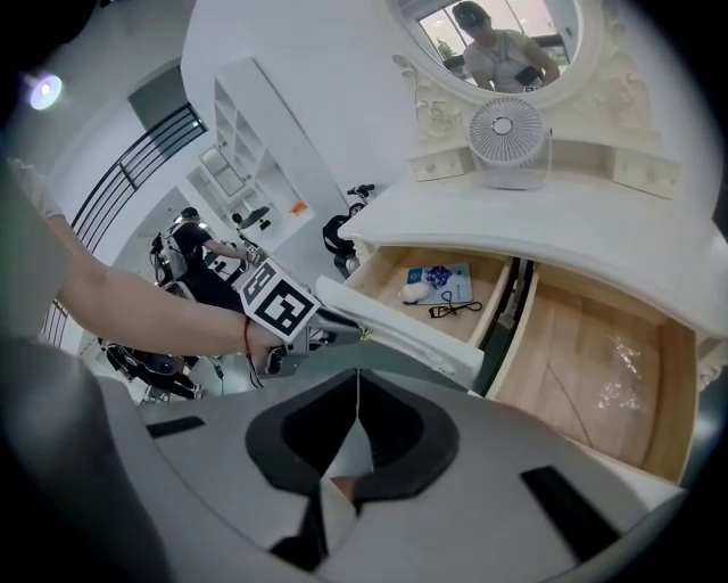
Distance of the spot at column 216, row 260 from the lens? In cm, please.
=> 182.5cm
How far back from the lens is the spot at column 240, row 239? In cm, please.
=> 250.5cm
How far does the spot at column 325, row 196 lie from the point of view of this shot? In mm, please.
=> 1017mm
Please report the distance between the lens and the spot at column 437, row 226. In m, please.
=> 0.291m
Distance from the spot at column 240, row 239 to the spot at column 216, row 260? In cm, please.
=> 84.1cm
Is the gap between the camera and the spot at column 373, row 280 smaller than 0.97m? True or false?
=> True
